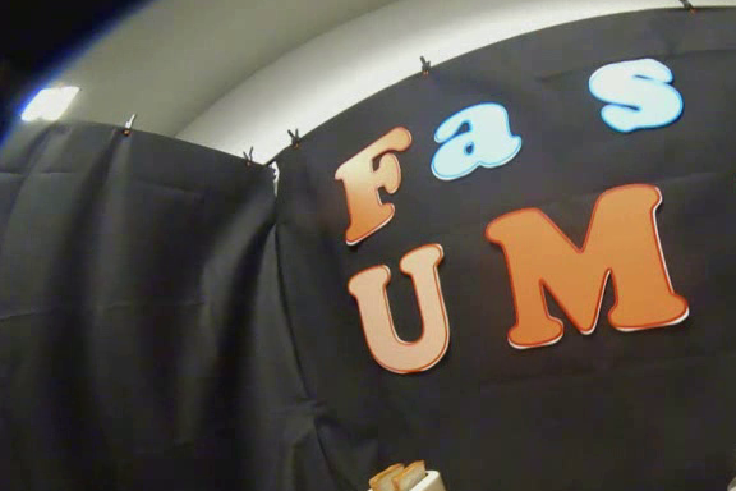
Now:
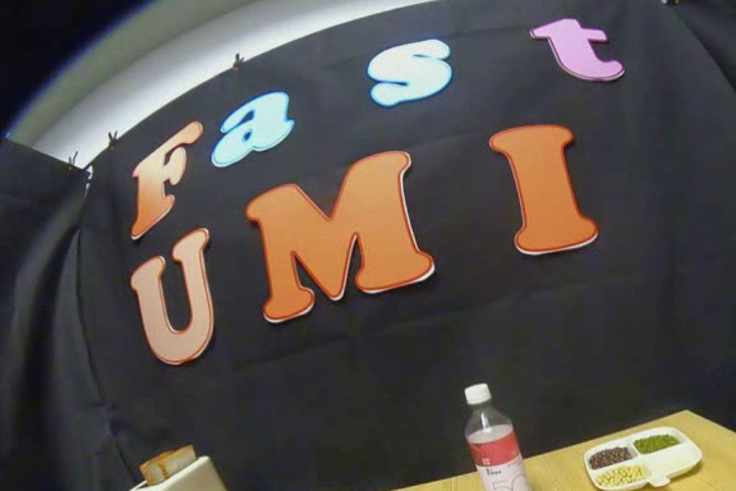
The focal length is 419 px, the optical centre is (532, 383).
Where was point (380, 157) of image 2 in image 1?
[629, 190]
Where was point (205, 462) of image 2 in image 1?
[435, 477]
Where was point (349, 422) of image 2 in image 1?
[586, 450]
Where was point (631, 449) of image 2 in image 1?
out of view
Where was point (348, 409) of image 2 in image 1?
[587, 439]
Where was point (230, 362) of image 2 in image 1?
[461, 378]
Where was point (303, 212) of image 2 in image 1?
[551, 240]
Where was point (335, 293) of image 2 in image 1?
[586, 327]
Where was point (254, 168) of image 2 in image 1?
[485, 185]
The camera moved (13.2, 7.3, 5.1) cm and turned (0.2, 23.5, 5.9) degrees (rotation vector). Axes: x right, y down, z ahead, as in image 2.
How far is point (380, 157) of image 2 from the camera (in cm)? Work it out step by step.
In image 1: (629, 190)
Lens distortion: too large to triangulate
Depth by eye ≈ 63.9 cm
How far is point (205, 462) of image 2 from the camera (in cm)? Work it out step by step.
In image 1: (435, 477)
Lens distortion: too large to triangulate
Depth by eye ≈ 53.8 cm
